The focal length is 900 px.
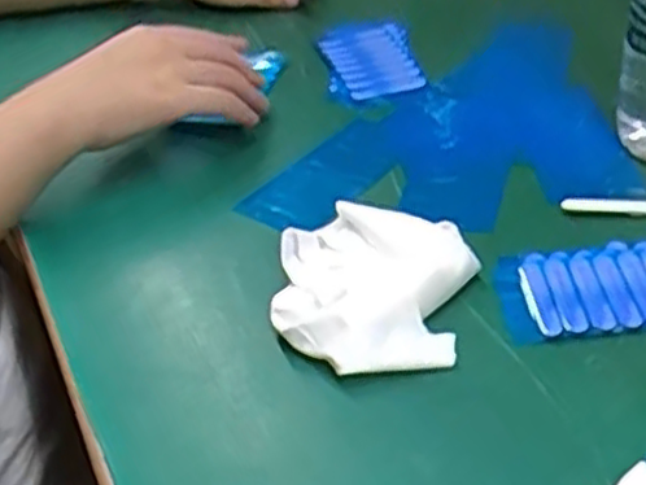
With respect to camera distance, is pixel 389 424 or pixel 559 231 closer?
pixel 389 424

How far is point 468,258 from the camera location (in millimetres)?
434

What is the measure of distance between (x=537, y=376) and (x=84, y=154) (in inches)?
11.45

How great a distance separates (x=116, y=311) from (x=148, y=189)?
116mm

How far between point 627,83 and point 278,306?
9.61 inches

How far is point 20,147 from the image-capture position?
1.649 ft

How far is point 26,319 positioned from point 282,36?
296 millimetres

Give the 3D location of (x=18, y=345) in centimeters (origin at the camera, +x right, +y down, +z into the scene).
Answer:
(-22.3, 7.6, 65.5)

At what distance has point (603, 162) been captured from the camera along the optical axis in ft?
1.71

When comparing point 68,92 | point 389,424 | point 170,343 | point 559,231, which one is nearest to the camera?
point 389,424

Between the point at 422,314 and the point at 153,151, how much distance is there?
0.22 metres

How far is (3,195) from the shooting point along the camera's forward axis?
50.9 centimetres

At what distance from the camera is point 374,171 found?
532mm

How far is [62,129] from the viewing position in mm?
511

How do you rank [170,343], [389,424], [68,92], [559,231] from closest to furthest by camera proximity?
[389,424] < [170,343] < [559,231] < [68,92]

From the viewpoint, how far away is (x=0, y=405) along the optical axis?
627mm

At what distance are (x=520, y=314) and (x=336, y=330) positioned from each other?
3.48 inches

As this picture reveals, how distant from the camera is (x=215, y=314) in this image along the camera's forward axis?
0.44 m

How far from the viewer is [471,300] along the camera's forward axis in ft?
1.40

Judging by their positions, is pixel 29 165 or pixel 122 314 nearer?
pixel 122 314

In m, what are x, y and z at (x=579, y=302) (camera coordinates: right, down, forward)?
(0.119, 0.028, 0.415)

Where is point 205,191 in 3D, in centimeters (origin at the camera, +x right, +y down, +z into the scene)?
(-7.0, -3.0, 54.2)
